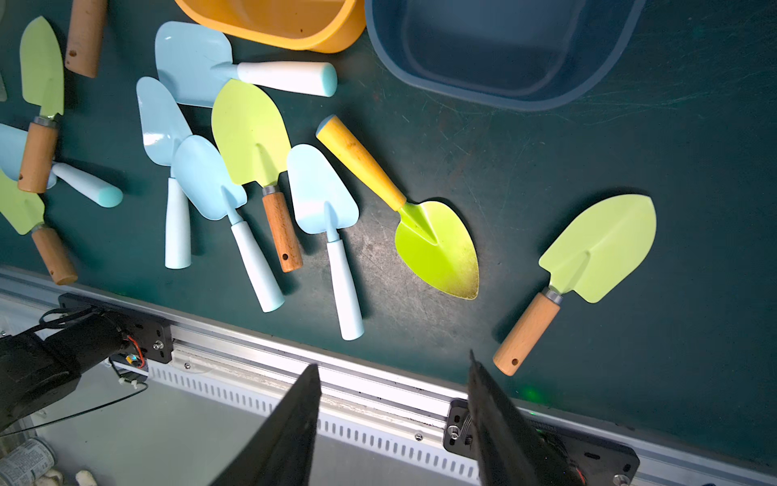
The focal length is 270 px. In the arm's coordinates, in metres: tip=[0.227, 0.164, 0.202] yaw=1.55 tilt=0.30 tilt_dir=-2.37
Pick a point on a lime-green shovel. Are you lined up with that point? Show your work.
Lime-green shovel: at (603, 245)
Where the gripper would land: (435, 233)
Gap right in the image ≈ 0.152 m
Gap up in the image ≈ -0.003 m
Image right, in the arm's axes = (cos(yaw), sin(yaw)) = (cos(1.55), sin(1.55)) = (0.021, 1.000)
Image up, in the arm's axes = (-sin(yaw), cos(yaw)) = (-1.000, 0.021)
Move = gap right * image right + gap up * image up = 0.152 * (0.021, 1.000) + (-0.003) * (-1.000, 0.021) = (0.006, 0.152) m
Target = tip + move = (0.227, 0.164) + (0.006, 0.152) = (0.233, 0.316) m
Distance to move = sqrt(0.006^2 + 0.152^2) = 0.152 m
Lined up (within 0.02 m)? 0.152 >= 0.02, so no
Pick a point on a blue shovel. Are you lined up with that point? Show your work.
Blue shovel: at (214, 195)
Where the gripper would land: (435, 233)
Gap right in the image ≈ -0.252 m
Gap up in the image ≈ 0.029 m
Image right, in the arm's axes = (cos(yaw), sin(yaw)) = (cos(1.55), sin(1.55)) = (0.021, 1.000)
Image up, in the arm's axes = (-sin(yaw), cos(yaw)) = (-1.000, 0.021)
Move = gap right * image right + gap up * image up = -0.252 * (0.021, 1.000) + 0.029 * (-1.000, 0.021) = (-0.034, -0.251) m
Target = tip + move = (0.227, 0.164) + (-0.034, -0.251) = (0.193, -0.087) m
Distance to move = sqrt((-0.034)^2 + (-0.251)^2) = 0.253 m
Lined up (within 0.02 m)? 0.253 >= 0.02, so no
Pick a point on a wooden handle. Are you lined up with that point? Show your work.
Wooden handle: at (538, 316)
Where the gripper would land: (435, 233)
Gap right in the image ≈ 0.102 m
Gap up in the image ≈ -0.068 m
Image right, in the arm's axes = (cos(yaw), sin(yaw)) = (cos(1.55), sin(1.55)) = (0.021, 1.000)
Image up, in the arm's axes = (-sin(yaw), cos(yaw)) = (-1.000, 0.021)
Move = gap right * image right + gap up * image up = 0.102 * (0.021, 1.000) + (-0.068) * (-1.000, 0.021) = (0.070, 0.101) m
Target = tip + move = (0.227, 0.164) + (0.070, 0.101) = (0.297, 0.265) m
Distance to move = sqrt(0.070^2 + 0.101^2) = 0.123 m
Lined up (within 0.02 m)? 0.123 >= 0.02, so no
